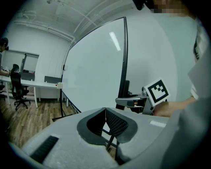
The z-distance from the camera to the spot at pixel (129,79) is fifty-seven centimetres.
The spot at pixel (127,87) sits nineteen centimetres from the camera.
Ranking the spot at pixel (64,70) and the spot at pixel (110,72) by depth, the farther comes out as the spot at pixel (64,70).
Measured from the camera, the spot at pixel (126,102) is seventeen centimetres away.
Along the camera's viewing axis, the spot at pixel (151,70) is forty-two centimetres out.
In camera coordinates, the spot at pixel (136,51) has a depth of fifty-two centimetres.
The spot at pixel (127,87) and the spot at pixel (136,51) sit about sixty-three centimetres from each other.
